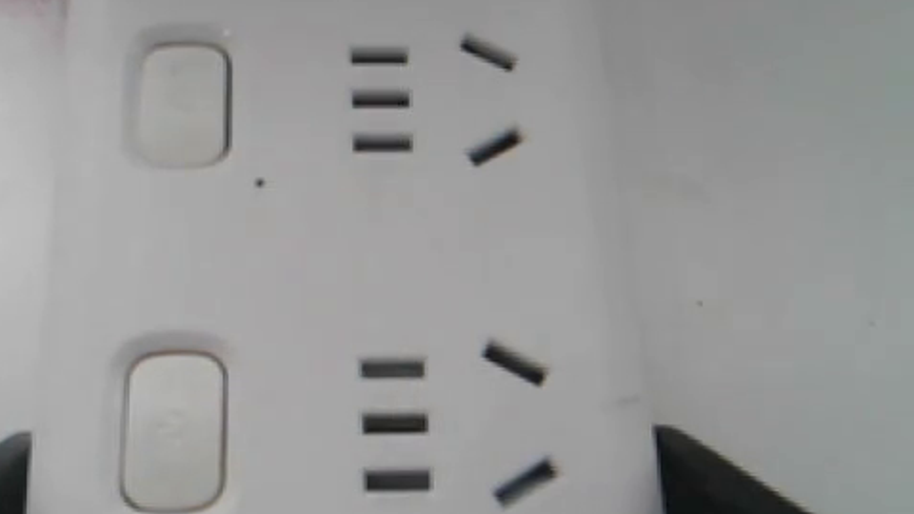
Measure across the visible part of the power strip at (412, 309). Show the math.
True size ≈ 6.5 cm
Edge pixels: (50, 309), (627, 309)
Size in pixels = 627 − 50 = 577 px
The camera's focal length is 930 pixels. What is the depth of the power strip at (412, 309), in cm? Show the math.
Depth = focal length × true size / size in pixels = 930 × 6.5 / 577 = 10.5 cm
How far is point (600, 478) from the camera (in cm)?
10.0
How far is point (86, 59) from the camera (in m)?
0.115
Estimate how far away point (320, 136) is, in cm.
11.1
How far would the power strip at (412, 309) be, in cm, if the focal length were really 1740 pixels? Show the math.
Depth = focal length × true size / size in pixels = 1740 × 6.5 / 577 = 19.6 cm
